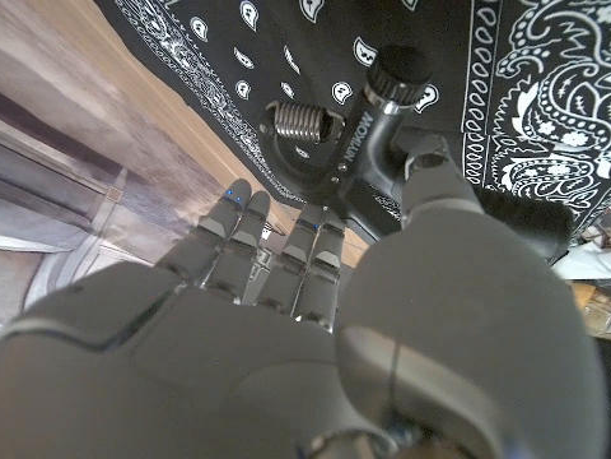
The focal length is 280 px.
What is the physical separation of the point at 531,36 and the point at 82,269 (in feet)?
2.444

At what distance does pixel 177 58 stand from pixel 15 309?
562 millimetres

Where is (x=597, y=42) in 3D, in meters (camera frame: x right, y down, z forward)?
(0.130, -0.077, 0.139)

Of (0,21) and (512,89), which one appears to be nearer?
(512,89)

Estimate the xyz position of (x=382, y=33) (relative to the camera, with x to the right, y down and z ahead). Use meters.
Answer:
(0.046, -0.111, 0.181)

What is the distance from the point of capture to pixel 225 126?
0.439m

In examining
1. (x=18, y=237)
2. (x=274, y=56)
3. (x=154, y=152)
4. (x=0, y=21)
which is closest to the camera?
(x=274, y=56)

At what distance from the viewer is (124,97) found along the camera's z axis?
0.573 metres

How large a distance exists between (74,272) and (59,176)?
0.620 ft

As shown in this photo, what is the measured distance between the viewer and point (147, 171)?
0.641 meters

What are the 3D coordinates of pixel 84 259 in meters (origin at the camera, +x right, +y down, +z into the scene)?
(-0.474, 0.059, 0.568)

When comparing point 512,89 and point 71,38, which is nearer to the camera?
point 512,89

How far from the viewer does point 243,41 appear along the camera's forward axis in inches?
9.87

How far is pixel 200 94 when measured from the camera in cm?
38.8

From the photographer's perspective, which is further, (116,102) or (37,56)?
(116,102)

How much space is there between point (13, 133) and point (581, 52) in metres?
0.690

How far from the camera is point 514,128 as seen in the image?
19.1cm

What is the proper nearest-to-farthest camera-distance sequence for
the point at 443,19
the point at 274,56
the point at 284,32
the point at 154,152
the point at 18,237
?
1. the point at 443,19
2. the point at 284,32
3. the point at 274,56
4. the point at 18,237
5. the point at 154,152

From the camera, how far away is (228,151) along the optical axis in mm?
540

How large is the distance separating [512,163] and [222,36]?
0.258 meters

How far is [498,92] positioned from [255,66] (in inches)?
7.93

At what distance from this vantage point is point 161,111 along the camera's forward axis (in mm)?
548

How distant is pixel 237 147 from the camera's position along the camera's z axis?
19.14 inches
